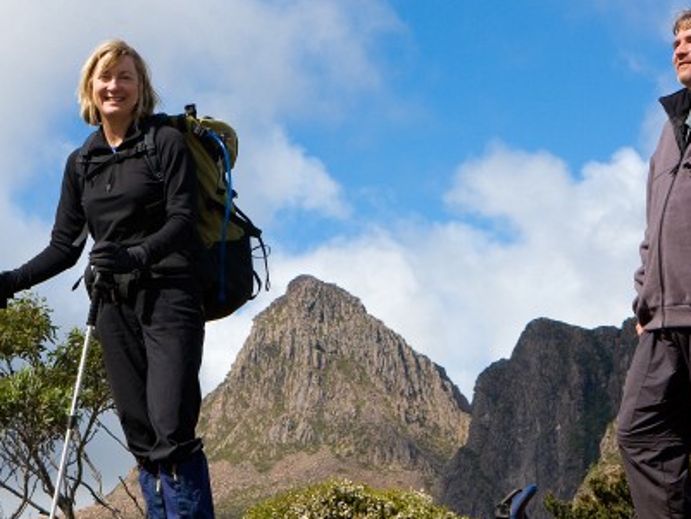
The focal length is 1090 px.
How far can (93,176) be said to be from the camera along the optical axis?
6502mm

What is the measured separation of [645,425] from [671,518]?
513 mm

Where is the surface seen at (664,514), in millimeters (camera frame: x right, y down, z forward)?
(1711, 1369, 5812)

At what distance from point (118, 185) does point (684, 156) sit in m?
3.17

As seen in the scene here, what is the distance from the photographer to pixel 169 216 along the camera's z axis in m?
6.14

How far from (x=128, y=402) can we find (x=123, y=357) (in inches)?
10.3

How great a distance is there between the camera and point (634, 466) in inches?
233

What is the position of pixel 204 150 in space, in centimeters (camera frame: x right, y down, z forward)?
(-86, -66, 664)

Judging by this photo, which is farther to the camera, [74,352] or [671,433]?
[74,352]

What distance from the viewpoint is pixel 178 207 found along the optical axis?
241 inches

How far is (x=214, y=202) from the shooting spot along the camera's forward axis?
6603 millimetres

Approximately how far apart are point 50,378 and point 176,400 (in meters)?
14.3

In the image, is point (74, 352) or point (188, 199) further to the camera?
point (74, 352)

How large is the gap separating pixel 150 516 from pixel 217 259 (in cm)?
156

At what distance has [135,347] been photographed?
20.7 feet

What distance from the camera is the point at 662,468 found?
580 centimetres

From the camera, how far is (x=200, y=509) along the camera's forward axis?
19.9 ft

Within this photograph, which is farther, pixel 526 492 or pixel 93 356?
pixel 93 356

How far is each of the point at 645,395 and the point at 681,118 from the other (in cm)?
152

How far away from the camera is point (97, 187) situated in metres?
6.46

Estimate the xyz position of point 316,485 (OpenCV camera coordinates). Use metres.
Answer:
(-0.39, 2.99, 14.28)
